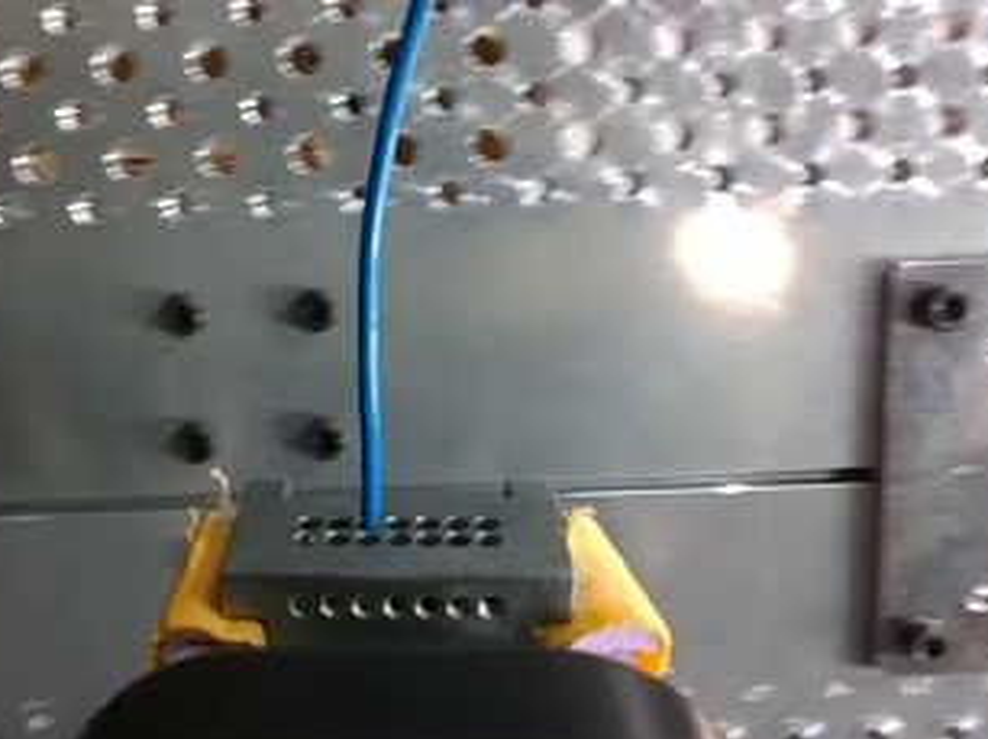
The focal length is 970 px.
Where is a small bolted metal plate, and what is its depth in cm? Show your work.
Position in the image: (973, 311)
Edges: (970, 263), (970, 666)
Apparent size = 666 - 263 = 403 px
Actual size ~ 9.7 cm
Distance from the camera = focal length * actual size / apparent size = 970 * 9.7 / 403 = 23.3 cm
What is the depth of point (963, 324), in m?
0.216
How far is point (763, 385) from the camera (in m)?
0.226
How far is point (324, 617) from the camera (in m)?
0.113
